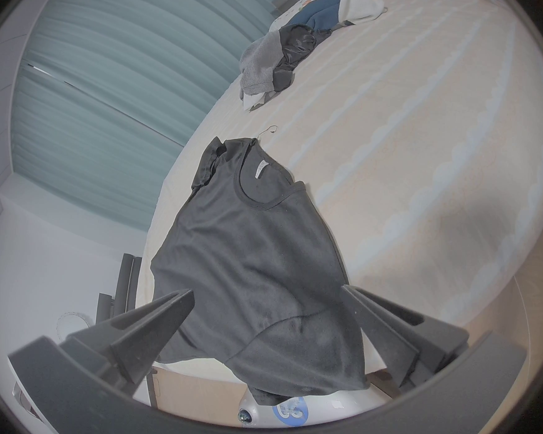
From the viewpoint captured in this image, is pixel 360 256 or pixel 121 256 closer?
pixel 360 256

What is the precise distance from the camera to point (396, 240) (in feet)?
0.339

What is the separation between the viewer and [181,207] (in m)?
0.499

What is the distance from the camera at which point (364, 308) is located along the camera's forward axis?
0.066 m

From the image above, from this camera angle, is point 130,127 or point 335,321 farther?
point 130,127

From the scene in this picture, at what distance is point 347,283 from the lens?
0.381 feet

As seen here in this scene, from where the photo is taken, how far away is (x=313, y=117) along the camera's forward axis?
0.694 feet

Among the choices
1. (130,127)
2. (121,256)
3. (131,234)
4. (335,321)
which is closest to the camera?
(335,321)

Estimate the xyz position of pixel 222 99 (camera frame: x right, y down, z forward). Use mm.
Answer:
(-300, -737, 834)

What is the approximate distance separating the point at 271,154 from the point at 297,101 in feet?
0.404

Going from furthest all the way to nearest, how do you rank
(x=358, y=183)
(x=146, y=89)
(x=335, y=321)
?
(x=146, y=89) > (x=358, y=183) > (x=335, y=321)

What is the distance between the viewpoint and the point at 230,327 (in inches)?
6.92

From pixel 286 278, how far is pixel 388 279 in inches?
3.52

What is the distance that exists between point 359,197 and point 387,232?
0.041m

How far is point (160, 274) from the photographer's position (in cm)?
42.3

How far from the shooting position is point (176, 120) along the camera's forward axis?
1225 mm

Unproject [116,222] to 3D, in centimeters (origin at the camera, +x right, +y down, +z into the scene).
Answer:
(-233.6, 10.8, 181.0)

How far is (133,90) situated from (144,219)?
1.749 m

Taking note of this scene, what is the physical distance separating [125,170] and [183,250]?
187.4 cm

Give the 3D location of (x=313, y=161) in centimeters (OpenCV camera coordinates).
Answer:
(5.1, -6.6, 18.5)

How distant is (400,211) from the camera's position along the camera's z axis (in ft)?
0.350

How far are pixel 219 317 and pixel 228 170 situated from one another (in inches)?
10.76

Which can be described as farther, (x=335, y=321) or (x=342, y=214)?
(x=342, y=214)
